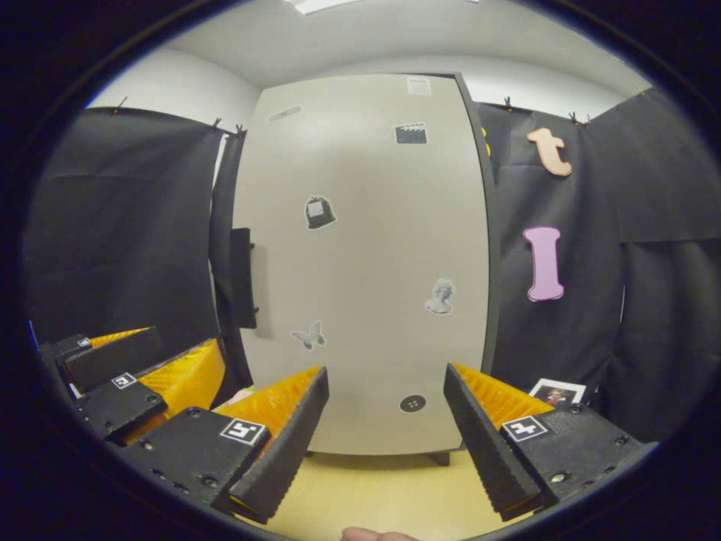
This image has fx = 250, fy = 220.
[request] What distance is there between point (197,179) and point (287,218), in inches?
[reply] 38.5in
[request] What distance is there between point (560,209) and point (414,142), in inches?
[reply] 27.1in
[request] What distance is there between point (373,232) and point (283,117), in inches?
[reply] 10.3in
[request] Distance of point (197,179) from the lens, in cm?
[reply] 85.7cm
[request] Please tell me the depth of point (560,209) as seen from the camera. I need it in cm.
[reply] 58.4cm
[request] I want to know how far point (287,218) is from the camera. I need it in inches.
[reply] 11.3in
